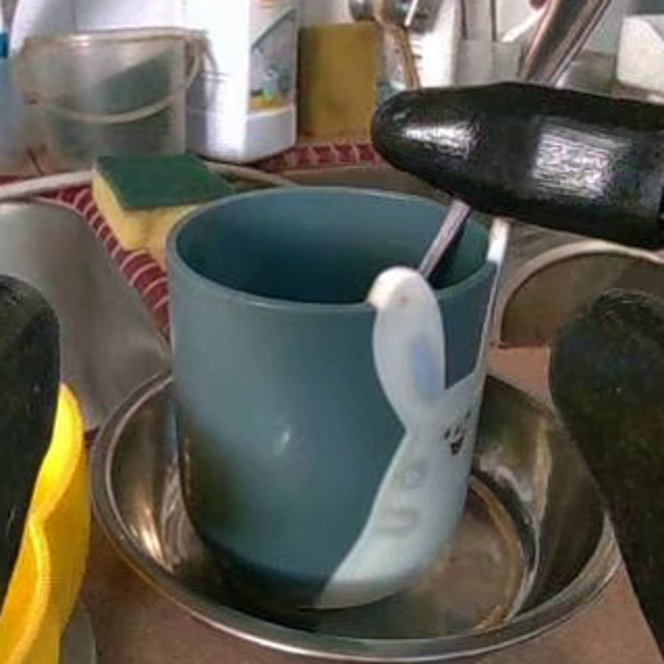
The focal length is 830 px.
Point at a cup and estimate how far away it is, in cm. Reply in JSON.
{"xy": [316, 499], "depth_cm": 20.6}
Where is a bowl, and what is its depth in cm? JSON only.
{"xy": [534, 552], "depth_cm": 23.1}
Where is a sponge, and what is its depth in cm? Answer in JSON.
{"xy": [142, 194], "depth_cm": 47.0}
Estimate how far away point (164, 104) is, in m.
0.560
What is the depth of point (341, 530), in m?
0.208
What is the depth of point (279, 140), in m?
0.634
